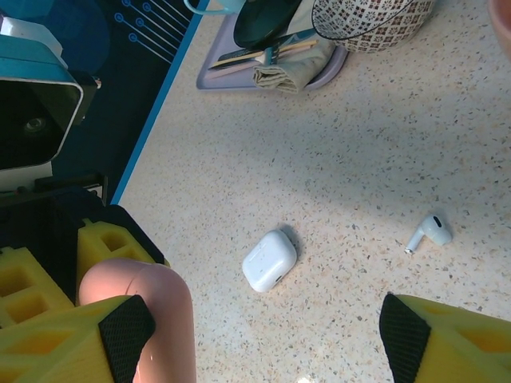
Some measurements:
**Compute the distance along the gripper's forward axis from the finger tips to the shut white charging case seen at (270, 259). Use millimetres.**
170 millimetres ahead.

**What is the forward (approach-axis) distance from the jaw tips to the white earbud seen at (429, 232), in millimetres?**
Still 116 millimetres.

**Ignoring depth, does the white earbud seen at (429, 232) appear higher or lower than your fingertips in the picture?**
In the picture, the white earbud seen at (429, 232) appears higher than the fingertips.

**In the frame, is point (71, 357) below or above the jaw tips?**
Point (71, 357) appears below the jaw tips in the frame.

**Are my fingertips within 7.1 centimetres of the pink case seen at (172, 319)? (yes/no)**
Yes

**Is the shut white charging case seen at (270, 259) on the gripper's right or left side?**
The shut white charging case seen at (270, 259)? right.

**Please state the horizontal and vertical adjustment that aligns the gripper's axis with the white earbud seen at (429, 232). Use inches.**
Aligning the claw with the white earbud seen at (429, 232) in the end effector's frame takes 4.7 inches to the right and 1.9 inches down.

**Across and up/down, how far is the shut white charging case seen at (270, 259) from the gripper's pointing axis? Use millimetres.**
The gripper should go 11 millimetres to the right and 114 millimetres down.

